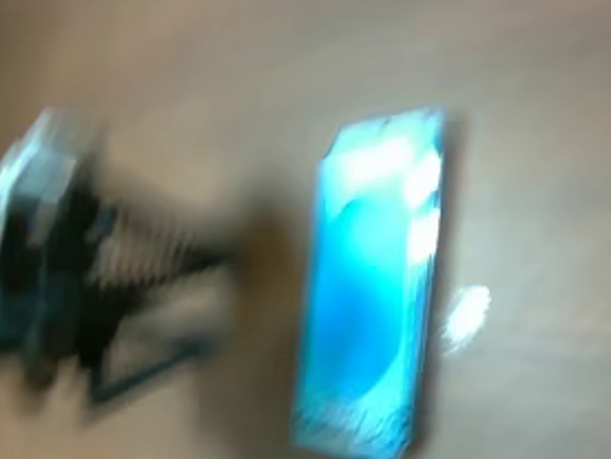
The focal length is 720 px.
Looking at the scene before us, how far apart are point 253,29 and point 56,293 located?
0.715 ft

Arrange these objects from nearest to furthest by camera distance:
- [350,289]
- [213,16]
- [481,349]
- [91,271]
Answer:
[481,349]
[91,271]
[350,289]
[213,16]

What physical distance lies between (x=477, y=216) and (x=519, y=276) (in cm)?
3.3

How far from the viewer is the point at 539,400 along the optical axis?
257 mm

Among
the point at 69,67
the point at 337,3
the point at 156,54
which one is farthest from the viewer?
the point at 69,67

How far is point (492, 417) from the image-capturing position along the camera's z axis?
0.269 metres

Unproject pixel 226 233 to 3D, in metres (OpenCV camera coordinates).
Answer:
(-0.045, 0.003, 0.421)

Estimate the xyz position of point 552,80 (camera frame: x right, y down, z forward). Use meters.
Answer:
(0.096, -0.057, 0.279)

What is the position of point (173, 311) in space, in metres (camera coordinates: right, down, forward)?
(-0.079, 0.050, 0.435)

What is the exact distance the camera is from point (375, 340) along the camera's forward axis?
0.308 m

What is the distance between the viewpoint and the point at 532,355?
0.859 feet

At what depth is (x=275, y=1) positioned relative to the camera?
42.9cm

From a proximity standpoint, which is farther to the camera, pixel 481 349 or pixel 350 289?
pixel 350 289

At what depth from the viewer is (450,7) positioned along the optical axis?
327 millimetres

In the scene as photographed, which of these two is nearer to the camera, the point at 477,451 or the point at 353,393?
the point at 477,451

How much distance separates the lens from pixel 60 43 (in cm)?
66.8

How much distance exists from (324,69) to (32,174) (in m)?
0.155

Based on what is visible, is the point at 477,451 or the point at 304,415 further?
the point at 304,415

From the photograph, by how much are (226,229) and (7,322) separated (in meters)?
0.143

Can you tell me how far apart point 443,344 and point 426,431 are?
0.036 metres

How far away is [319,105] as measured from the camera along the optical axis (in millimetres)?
381

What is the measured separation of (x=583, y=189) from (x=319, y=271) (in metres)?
0.133

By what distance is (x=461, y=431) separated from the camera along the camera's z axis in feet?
0.913
